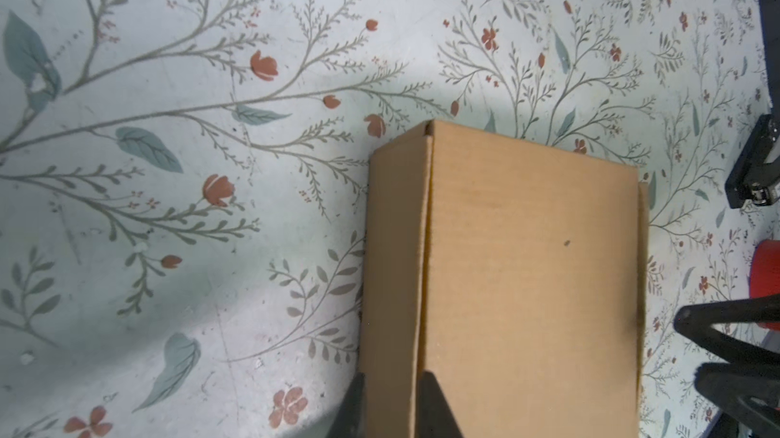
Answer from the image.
The gripper is lined up with the brown corrugated cardboard box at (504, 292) once it moves 5 centimeters right and 0 centimeters up.
Moving straight along its axis, the tool tip reaches the level of the brown corrugated cardboard box after 4 centimeters.
